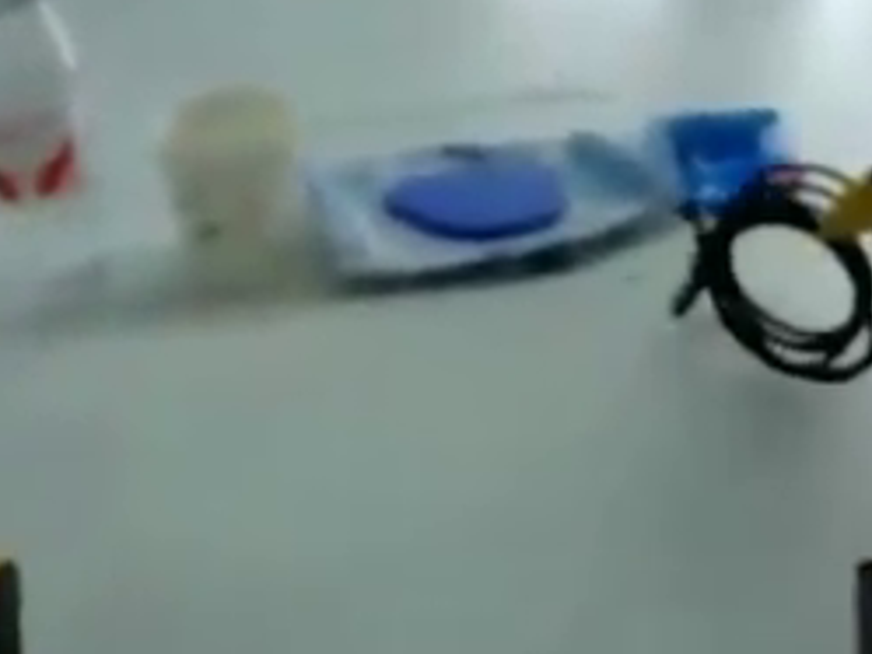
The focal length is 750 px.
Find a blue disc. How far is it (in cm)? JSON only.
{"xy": [474, 194], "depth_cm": 42.6}
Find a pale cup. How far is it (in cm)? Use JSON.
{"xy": [236, 176], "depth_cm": 31.5}
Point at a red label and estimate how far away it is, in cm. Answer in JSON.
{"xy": [54, 173], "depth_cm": 28.9}
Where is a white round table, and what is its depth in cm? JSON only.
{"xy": [443, 487], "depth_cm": 26.8}
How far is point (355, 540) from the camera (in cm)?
24.6
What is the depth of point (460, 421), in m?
0.30
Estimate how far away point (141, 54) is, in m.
0.62
